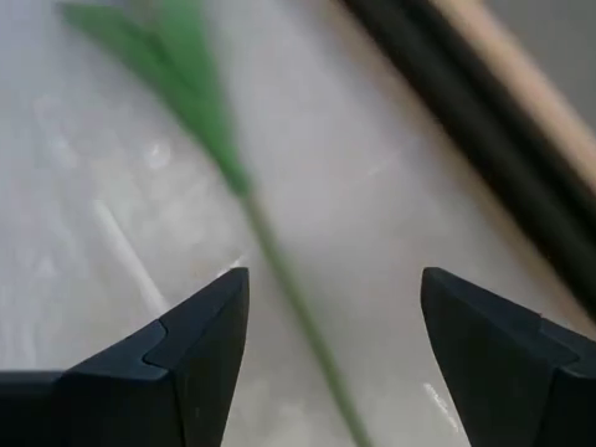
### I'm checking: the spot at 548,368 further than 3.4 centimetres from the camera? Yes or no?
Yes.

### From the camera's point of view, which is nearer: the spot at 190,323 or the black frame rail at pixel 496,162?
spot at 190,323

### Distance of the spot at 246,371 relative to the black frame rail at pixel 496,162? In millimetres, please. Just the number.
120

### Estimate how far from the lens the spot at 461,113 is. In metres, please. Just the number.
0.144

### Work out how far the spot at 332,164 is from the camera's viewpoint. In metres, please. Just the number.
0.159

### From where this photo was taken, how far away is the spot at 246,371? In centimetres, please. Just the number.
15.2

